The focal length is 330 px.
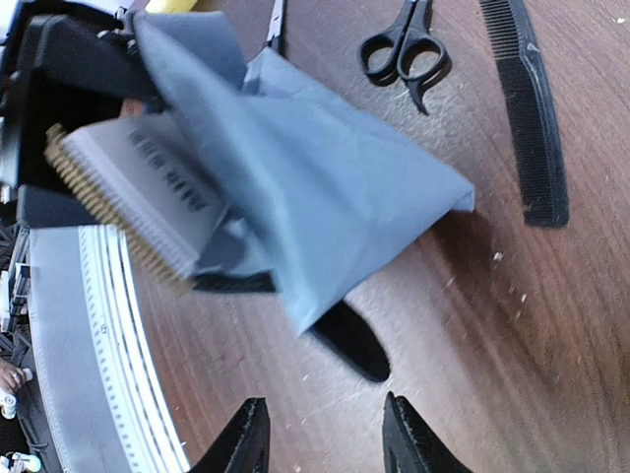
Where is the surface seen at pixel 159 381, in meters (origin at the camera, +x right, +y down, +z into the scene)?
(-0.139, 0.128, 0.249)

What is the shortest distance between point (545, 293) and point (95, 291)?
16.42 inches

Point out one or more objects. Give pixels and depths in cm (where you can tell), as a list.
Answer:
- clipper (133, 197): 6.3 cm
- pouch (305, 187)
- black comb (527, 108): 13.0 cm

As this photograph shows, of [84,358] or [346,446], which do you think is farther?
[84,358]

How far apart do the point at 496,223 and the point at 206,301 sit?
19.0 cm

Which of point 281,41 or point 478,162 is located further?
point 281,41

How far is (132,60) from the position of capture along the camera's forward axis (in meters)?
0.085

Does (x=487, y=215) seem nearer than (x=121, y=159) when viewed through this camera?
No

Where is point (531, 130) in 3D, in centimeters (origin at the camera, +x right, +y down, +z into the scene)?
(9.8, -4.8, 12.9)

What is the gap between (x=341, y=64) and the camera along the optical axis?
18.9 cm

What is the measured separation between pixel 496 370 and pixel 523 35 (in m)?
0.166

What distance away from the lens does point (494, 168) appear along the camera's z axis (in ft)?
0.453

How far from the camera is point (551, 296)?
119 millimetres

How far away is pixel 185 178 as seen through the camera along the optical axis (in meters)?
0.076

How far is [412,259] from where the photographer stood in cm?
15.4

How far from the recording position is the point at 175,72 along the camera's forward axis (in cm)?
7.1

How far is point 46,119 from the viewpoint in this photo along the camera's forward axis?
0.312 ft

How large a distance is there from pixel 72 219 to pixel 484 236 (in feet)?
0.569
